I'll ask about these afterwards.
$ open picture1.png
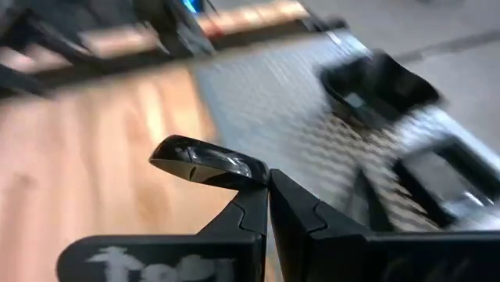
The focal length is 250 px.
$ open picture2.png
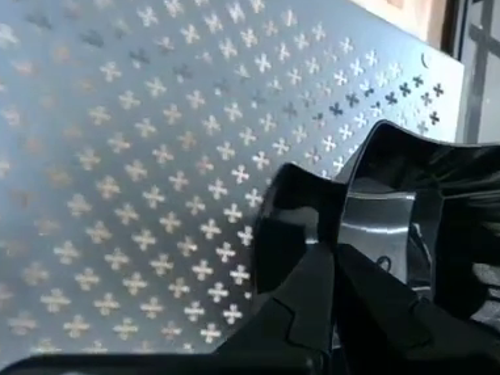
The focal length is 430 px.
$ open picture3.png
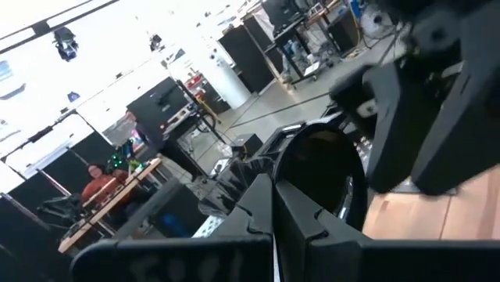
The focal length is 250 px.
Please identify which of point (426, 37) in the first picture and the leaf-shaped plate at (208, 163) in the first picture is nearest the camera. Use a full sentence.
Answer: Looking at point (426, 37) in the first picture and the leaf-shaped plate at (208, 163) in the first picture, what sits nearer the lens is the leaf-shaped plate at (208, 163) in the first picture.
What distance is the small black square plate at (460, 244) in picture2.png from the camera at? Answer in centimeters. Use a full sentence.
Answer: The small black square plate at (460, 244) in picture2.png is at a depth of 14.1 cm.
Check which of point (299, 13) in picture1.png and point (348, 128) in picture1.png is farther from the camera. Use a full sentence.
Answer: In terms of distance to the camera, between point (299, 13) in picture1.png and point (348, 128) in picture1.png the larger belongs to point (299, 13) in picture1.png.
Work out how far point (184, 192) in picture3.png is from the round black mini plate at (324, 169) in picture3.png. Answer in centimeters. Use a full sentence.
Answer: The real-world distance between point (184, 192) in picture3.png and the round black mini plate at (324, 169) in picture3.png is approximately 275.6 cm.
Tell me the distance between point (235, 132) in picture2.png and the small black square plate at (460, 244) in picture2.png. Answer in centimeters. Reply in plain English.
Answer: Straight-line distance, point (235, 132) in picture2.png to the small black square plate at (460, 244) in picture2.png: 9.6 cm.
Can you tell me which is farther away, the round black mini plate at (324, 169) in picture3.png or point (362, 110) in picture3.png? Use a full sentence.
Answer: Comparing point (362, 110) in picture3.png and the round black mini plate at (324, 169) in picture3.png, the more distant object is point (362, 110) in picture3.png.
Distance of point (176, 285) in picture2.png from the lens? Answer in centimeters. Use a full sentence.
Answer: Point (176, 285) in picture2.png sits 16.6 cm from the camera.
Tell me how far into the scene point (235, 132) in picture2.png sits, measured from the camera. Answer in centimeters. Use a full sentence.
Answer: The photo places point (235, 132) in picture2.png at a depth of 17.7 cm.
